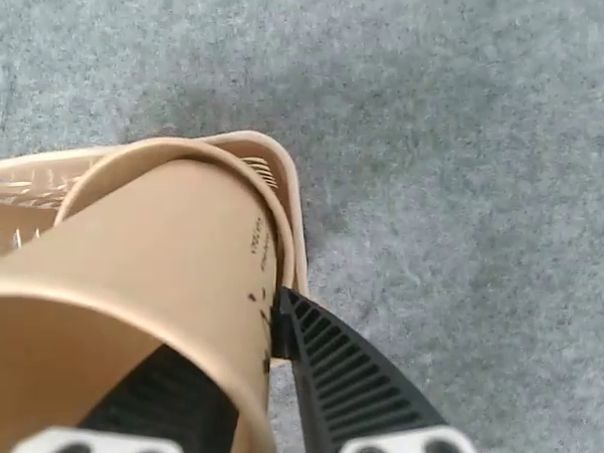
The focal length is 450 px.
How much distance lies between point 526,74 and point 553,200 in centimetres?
8.4

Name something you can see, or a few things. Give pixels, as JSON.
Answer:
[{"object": "paper cup", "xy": [148, 286]}]

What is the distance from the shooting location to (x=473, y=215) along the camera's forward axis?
0.293m

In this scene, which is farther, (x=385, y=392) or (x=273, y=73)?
(x=273, y=73)

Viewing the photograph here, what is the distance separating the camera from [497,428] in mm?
286

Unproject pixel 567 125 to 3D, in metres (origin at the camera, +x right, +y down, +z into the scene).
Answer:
(0.172, -0.066, 0.292)

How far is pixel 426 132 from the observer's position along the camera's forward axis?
29.7 centimetres

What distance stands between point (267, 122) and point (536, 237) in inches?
7.48

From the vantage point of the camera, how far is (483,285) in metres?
0.291

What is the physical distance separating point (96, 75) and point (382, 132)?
0.648 feet

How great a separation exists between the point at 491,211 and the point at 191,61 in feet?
0.732

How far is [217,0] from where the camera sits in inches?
12.22

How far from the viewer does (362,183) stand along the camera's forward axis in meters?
0.298

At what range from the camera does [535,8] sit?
0.297 metres

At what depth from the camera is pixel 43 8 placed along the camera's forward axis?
31.7 centimetres

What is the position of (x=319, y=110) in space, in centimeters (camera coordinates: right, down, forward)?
(1.1, -7.7, 30.2)
